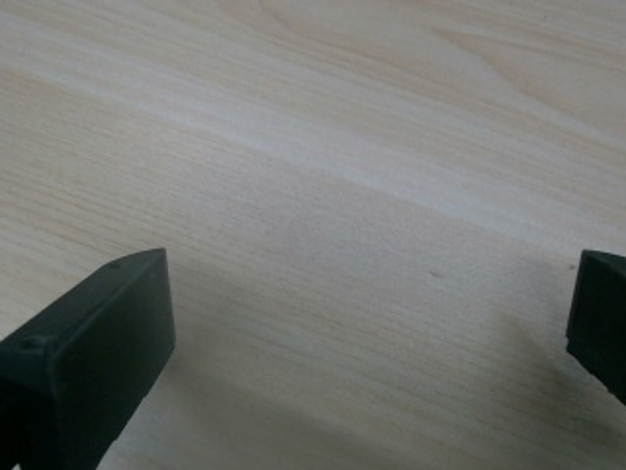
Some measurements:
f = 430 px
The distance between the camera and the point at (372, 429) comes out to 0.095 meters.
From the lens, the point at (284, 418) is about 0.097 meters away.
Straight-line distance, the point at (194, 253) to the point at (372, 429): 0.062 meters.
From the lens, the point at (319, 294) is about 0.108 meters away.
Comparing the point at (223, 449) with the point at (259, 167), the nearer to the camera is the point at (223, 449).
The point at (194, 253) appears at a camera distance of 0.113 meters.
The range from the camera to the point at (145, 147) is 0.128 meters.
